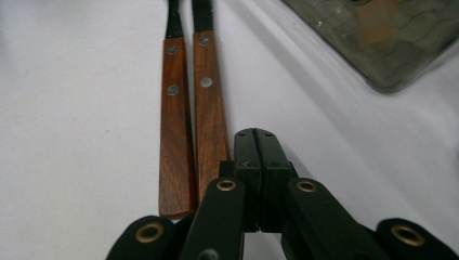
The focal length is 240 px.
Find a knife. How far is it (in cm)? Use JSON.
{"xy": [212, 146], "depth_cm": 10.4}
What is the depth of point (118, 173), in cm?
11.7
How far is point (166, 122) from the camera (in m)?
0.115
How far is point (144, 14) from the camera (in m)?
0.158
